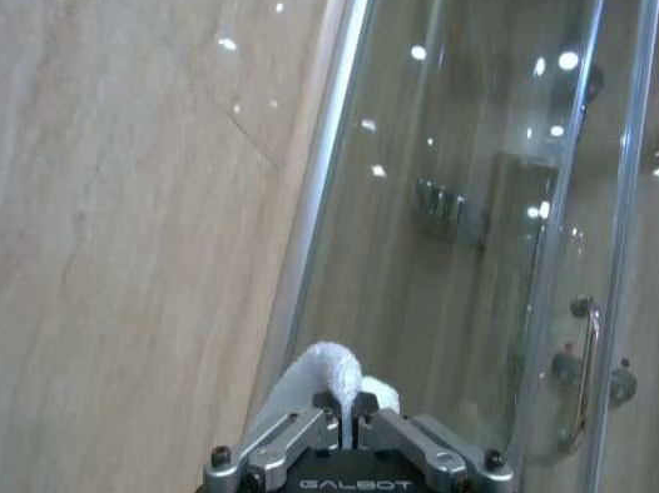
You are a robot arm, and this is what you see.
**Find the distance between the surface at (233, 158) and the camera. (Unit: centimetres) Just the number.**
52.8

**Find the distance between the towel @ (325, 371) and the camera. (Unit: centimetres) Just the number.**
18.4

**Find the distance between the surface at (217, 205) and the camera. (Unit: centimetres) Just the number.**
51.1

**Find the distance between the surface at (588, 76) and the camera. (Unit: centimetres) Just the number.**
59.6

**Find the distance between the surface at (110, 140) and the camera. (Unit: centimetres) Just the number.**
37.9

